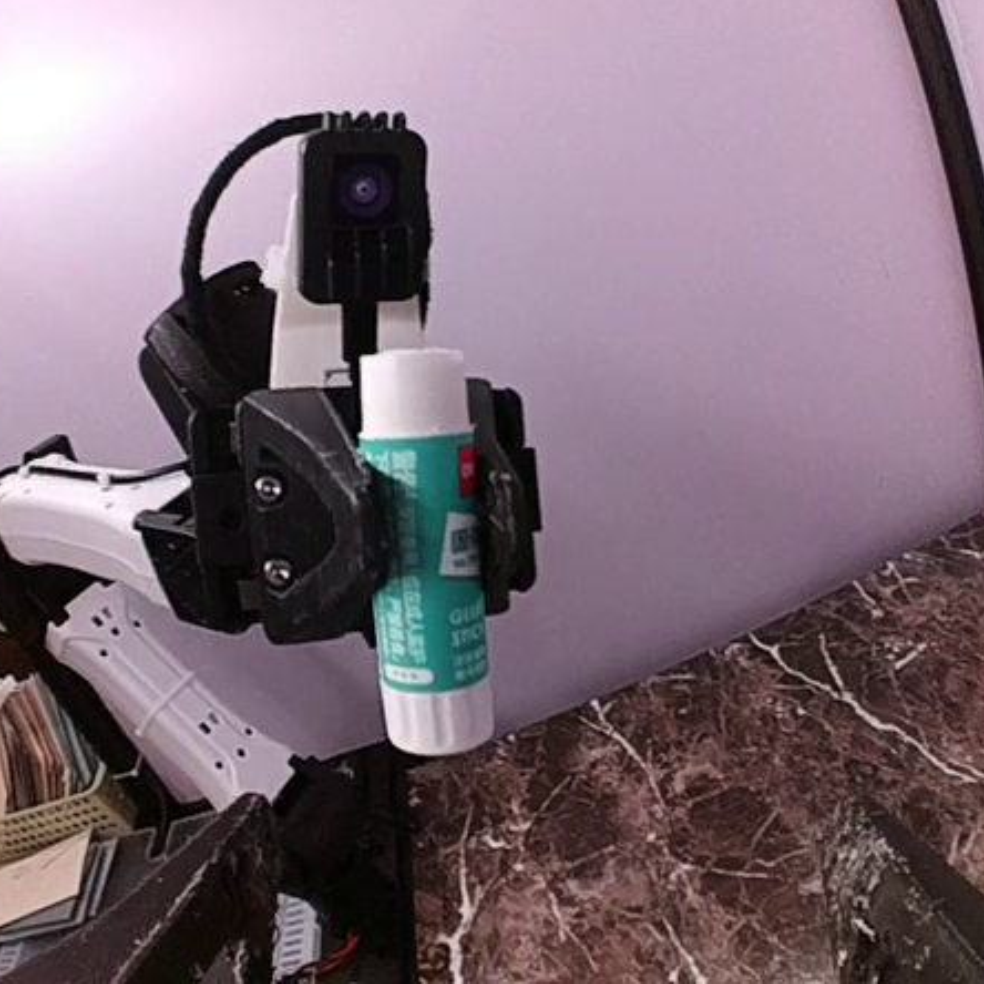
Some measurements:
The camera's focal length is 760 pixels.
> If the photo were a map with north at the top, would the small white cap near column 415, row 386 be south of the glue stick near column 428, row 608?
no
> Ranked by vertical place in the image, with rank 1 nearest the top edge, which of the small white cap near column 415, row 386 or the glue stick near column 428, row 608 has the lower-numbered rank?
the small white cap
